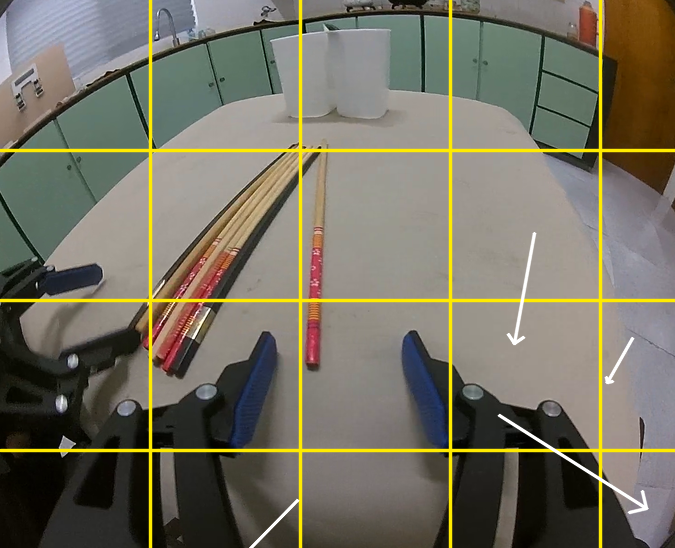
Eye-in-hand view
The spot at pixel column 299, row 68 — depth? About 0.289 metres.
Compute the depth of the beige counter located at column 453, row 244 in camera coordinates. 0.164 metres.
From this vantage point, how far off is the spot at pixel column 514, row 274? The camera is 0.143 metres from the spot at pixel column 514, row 274.
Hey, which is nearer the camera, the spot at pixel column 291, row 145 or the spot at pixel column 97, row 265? The spot at pixel column 97, row 265, it seems.
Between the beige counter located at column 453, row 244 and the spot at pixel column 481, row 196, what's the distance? ~0.065 metres
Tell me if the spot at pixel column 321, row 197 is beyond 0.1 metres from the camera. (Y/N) Y
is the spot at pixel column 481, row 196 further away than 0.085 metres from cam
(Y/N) Y
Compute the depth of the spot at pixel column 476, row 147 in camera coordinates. The spot at pixel column 476, row 147 sits about 0.252 metres away.
